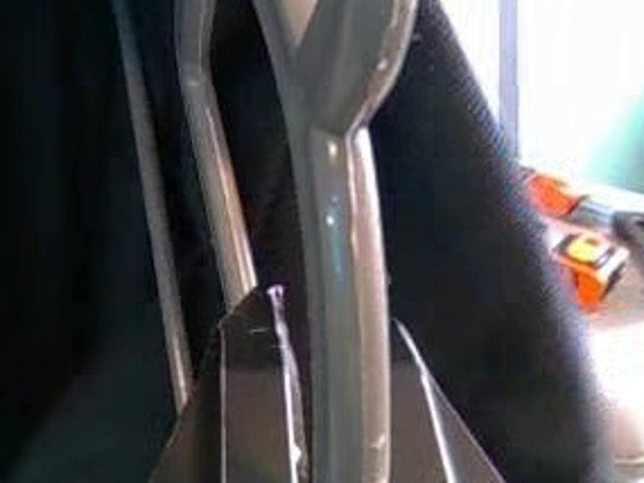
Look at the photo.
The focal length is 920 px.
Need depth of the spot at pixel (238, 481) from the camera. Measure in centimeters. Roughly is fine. 7
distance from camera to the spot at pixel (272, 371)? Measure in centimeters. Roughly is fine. 8
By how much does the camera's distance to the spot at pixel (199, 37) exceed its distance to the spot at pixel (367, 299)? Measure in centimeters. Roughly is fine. 5
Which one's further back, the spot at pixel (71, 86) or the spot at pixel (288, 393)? spot at pixel (71, 86)
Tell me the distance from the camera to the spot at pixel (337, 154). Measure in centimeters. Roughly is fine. 6
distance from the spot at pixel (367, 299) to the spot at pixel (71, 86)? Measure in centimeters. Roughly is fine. 11
